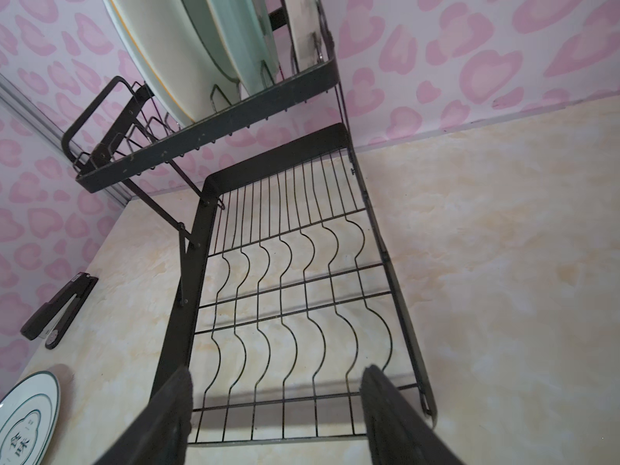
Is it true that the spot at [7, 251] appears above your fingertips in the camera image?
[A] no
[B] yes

[B]

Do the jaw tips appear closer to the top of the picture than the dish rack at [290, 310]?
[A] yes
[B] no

[B]

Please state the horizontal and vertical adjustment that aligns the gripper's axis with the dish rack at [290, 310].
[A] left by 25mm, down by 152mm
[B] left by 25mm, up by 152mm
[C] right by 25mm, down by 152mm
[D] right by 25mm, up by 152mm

[C]

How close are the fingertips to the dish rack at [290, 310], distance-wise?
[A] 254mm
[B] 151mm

[A]

